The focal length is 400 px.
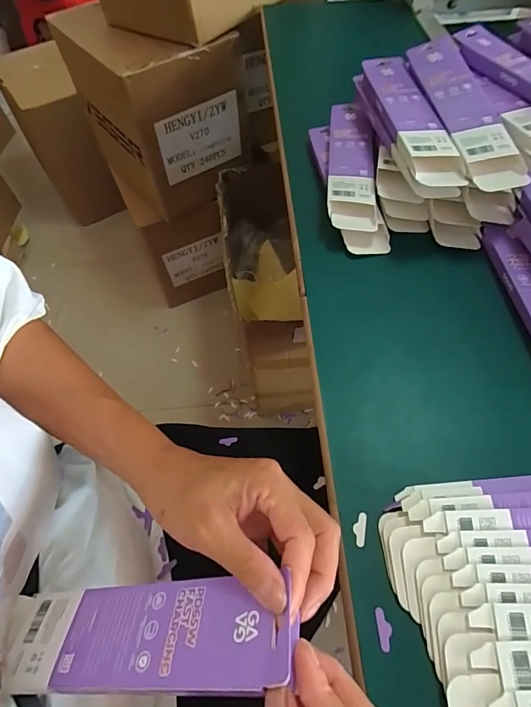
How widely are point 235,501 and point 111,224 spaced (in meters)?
1.505

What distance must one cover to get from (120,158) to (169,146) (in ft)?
0.679

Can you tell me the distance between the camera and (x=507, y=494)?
0.281 metres

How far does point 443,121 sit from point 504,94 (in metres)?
0.093

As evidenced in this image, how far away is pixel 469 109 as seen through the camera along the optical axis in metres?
0.392

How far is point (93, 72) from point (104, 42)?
68mm

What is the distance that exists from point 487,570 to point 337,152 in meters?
0.437

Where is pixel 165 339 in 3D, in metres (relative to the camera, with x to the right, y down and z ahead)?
(-0.319, -0.048, 1.267)

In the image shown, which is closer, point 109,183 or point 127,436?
point 127,436

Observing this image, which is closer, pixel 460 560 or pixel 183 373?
pixel 460 560

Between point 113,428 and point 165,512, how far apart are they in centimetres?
7.9

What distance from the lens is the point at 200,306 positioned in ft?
4.223

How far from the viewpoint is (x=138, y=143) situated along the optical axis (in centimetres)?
87.8

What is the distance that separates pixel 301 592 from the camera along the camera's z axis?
0.220 m

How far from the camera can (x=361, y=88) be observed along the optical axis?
47.9 centimetres

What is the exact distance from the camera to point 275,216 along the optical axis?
98.6cm

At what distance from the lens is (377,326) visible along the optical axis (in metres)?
0.448

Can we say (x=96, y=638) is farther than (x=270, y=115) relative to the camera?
No

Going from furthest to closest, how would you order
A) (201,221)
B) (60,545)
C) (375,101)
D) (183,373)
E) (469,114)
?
(183,373), (201,221), (375,101), (469,114), (60,545)

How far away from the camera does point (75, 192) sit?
1432mm

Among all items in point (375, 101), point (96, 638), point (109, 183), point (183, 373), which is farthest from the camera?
point (109, 183)

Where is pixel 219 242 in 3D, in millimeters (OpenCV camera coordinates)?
(-141, -341, 1192)

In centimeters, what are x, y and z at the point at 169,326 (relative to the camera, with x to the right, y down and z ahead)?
(-31.1, -9.1, 128.6)
